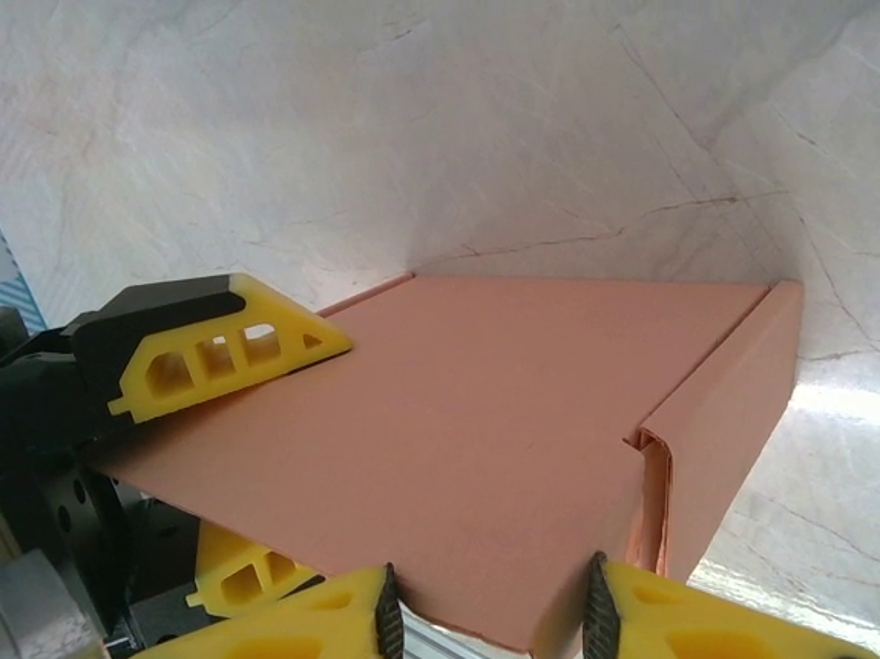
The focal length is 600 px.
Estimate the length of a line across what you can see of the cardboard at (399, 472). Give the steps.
Real size ~ 15.6 cm
Edge pixels: (98, 467), (742, 479)
Size in pixels = sqrt((742 - 98)**2 + (479 - 467)**2) = 644 px
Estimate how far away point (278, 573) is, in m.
0.171
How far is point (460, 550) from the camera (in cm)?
9.4
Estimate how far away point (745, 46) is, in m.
0.152
